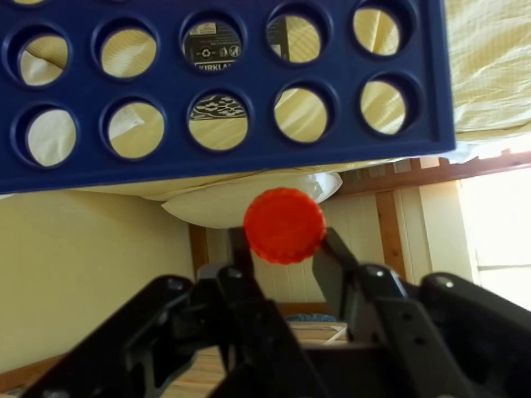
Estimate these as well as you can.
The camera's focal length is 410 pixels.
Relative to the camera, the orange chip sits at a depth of 15.5 cm.
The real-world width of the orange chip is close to 3.0 cm.
